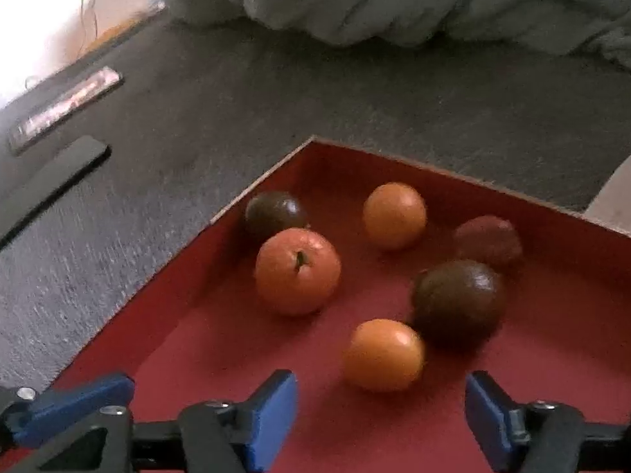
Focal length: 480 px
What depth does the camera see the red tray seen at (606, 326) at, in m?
0.202 meters

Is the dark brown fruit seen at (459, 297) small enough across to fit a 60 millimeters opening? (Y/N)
Y

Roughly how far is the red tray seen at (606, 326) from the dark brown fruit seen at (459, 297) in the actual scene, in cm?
7.3 centimeters

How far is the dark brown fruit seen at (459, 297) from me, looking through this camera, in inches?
7.6 inches

